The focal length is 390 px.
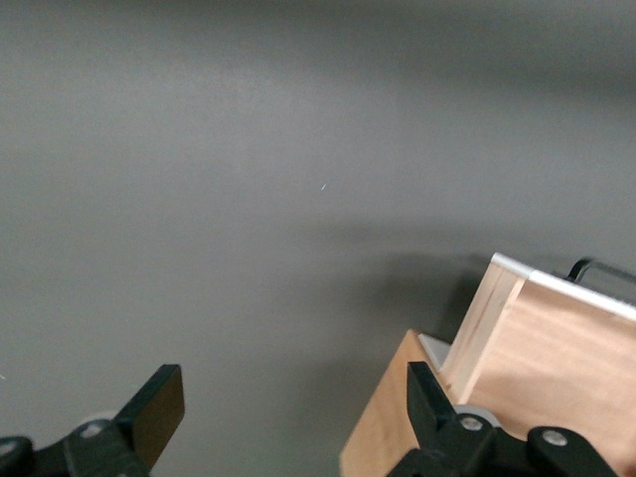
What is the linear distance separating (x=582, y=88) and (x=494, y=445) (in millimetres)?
576

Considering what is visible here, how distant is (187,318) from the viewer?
589 millimetres

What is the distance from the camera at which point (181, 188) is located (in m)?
0.539

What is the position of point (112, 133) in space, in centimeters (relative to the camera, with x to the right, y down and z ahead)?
(-28.3, -14.8, 51.9)

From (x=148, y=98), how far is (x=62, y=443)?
0.499m

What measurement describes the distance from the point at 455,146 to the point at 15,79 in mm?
592

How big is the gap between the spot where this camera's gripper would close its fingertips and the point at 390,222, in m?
0.416

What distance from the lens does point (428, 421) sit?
12.1 centimetres

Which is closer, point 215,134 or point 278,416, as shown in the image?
point 215,134

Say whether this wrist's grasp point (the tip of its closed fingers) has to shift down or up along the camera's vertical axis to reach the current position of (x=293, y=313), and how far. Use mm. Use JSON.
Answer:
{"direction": "down", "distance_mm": 46}

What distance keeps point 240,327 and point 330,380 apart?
167 millimetres

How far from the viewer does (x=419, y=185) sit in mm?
542

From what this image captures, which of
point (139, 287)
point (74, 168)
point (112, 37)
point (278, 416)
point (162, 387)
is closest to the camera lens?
point (162, 387)

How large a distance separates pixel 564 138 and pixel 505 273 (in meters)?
0.247

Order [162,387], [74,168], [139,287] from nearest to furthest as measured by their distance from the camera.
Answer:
[162,387]
[74,168]
[139,287]

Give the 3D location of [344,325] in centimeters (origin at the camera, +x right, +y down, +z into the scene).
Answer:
(3.6, 12.8, 59.5)

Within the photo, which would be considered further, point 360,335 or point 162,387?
point 360,335

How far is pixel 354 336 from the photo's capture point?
60.0 centimetres

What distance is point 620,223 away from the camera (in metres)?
0.558

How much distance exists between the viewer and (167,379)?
0.136 m

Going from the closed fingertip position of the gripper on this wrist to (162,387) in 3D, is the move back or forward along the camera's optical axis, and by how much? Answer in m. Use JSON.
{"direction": "back", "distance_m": 0.033}

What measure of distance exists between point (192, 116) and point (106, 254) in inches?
9.42

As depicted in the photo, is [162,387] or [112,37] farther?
[112,37]

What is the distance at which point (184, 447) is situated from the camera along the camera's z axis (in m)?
0.650

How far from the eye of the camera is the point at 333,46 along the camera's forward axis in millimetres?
496

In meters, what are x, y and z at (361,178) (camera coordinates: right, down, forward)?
(0.056, -0.090, 0.539)

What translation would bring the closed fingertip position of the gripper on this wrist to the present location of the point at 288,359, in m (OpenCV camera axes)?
(-0.041, 0.122, 0.444)
